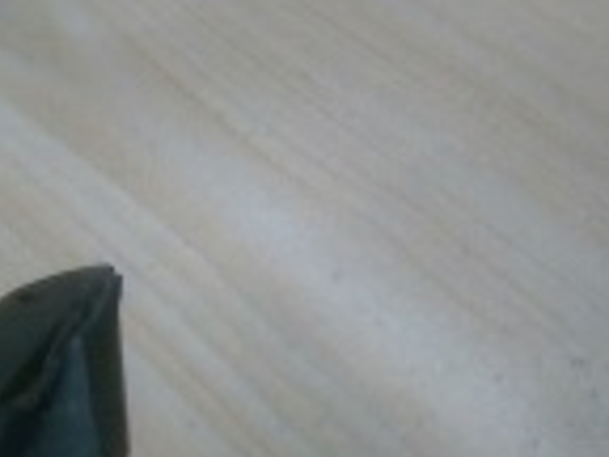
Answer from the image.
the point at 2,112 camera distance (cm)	17
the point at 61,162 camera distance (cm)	16
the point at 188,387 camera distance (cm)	13
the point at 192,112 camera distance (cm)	16
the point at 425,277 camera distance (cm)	14
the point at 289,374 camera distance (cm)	13
